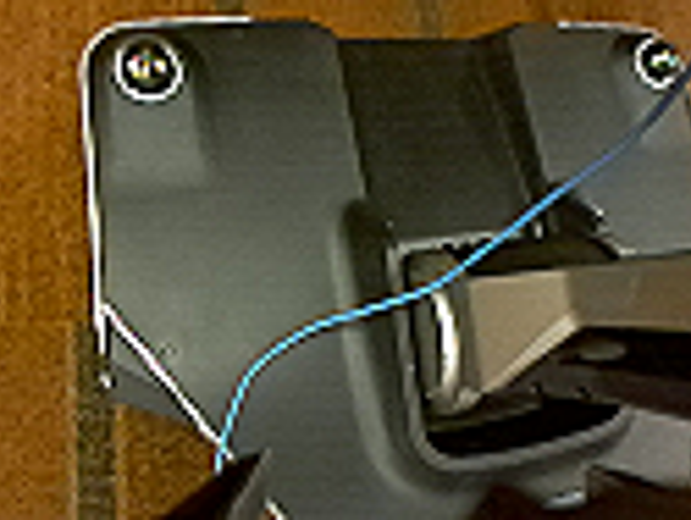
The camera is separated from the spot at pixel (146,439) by 65.6 cm.
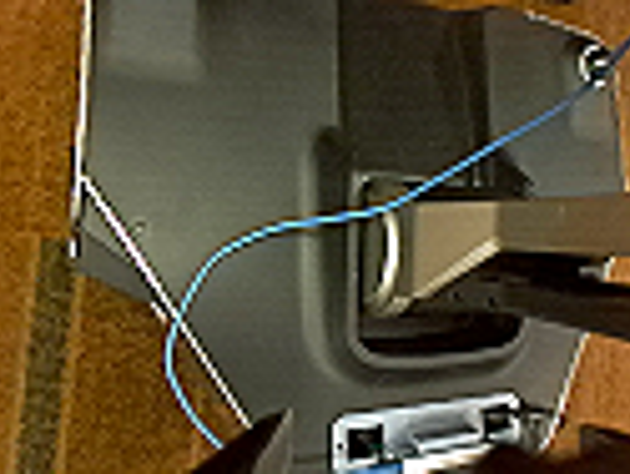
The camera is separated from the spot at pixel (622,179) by 57.8 cm.
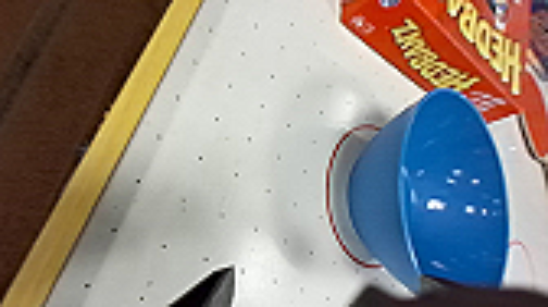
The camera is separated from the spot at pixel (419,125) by 24.9 cm.
